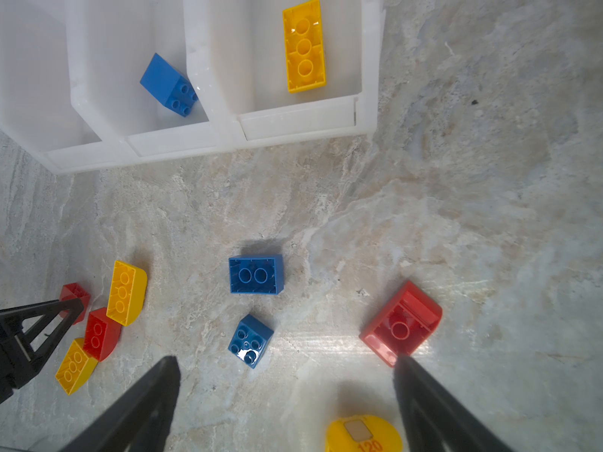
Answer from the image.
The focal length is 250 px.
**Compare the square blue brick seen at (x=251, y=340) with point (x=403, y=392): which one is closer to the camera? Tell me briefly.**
Point (x=403, y=392) is nearer.

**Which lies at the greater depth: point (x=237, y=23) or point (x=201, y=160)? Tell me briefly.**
Point (x=201, y=160) is further.

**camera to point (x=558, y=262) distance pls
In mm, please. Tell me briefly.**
About 194 millimeters from the camera.

